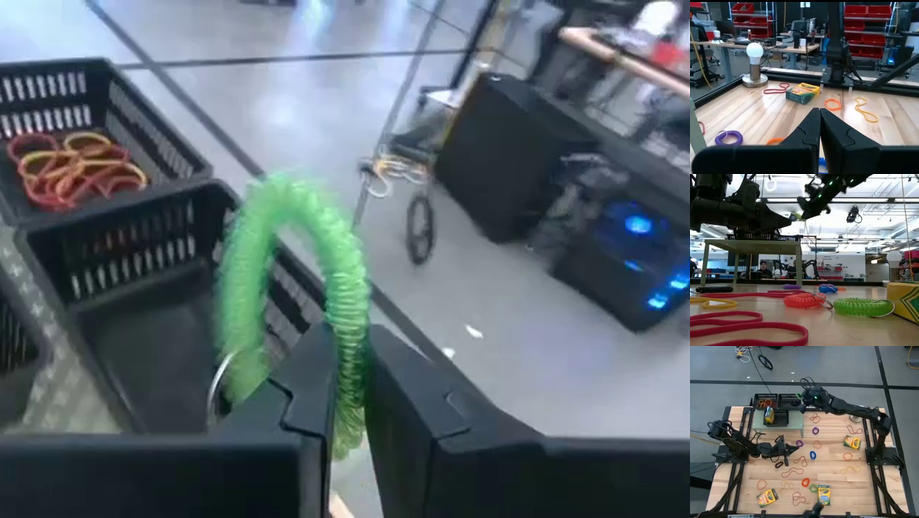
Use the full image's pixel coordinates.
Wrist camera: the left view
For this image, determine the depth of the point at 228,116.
The point at 228,116 sits about 239.3 cm away.
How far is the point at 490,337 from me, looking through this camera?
The depth is 180.4 cm.
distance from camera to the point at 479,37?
It's about 318.7 cm away.
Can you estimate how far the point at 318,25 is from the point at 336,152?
Straight line: 198.1 cm.
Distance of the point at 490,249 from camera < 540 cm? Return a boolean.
true
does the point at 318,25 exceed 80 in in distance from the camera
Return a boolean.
true
